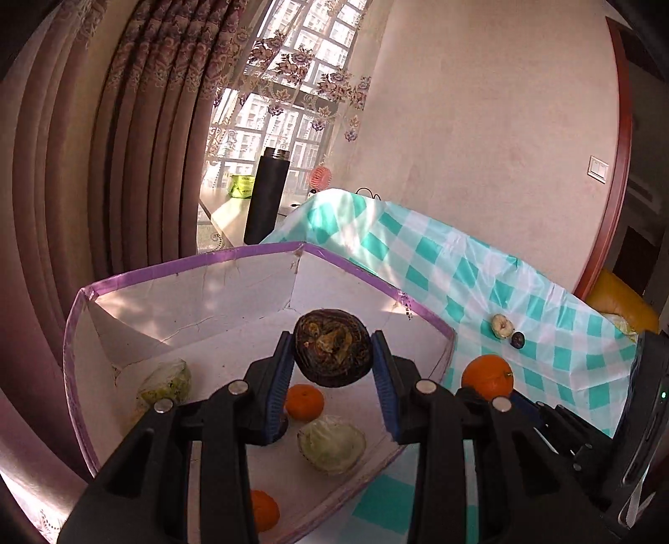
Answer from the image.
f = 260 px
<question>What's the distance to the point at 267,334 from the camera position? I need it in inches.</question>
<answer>13.7</answer>
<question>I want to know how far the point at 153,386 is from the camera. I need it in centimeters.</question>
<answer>18.0</answer>
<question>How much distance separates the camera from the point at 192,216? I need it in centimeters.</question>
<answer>71.9</answer>
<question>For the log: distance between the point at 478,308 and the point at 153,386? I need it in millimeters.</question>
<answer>639</answer>
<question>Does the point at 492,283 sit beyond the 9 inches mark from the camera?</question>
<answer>yep</answer>
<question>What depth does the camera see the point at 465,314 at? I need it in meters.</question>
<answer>0.539</answer>
